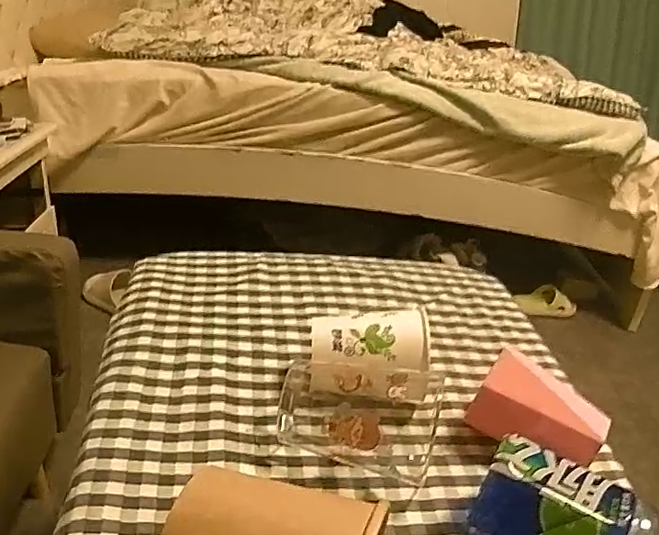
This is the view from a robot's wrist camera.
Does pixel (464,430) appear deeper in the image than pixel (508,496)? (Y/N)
Y.
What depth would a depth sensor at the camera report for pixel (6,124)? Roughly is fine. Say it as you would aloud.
Forty-five inches.
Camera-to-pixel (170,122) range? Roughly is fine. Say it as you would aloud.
Fifty-six inches.
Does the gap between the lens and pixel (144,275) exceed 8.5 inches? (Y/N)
Y.
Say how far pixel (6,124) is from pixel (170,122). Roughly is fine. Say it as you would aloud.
Seventeen inches.
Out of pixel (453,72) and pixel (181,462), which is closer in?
Pixel (181,462).
